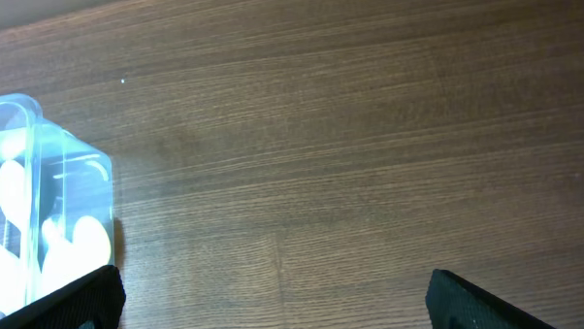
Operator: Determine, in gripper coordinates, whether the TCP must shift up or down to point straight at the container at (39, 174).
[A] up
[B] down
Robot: B
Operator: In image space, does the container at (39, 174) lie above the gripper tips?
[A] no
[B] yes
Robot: B
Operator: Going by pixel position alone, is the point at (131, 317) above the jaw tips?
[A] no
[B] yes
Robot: A
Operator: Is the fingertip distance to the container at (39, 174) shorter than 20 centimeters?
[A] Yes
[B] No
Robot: B
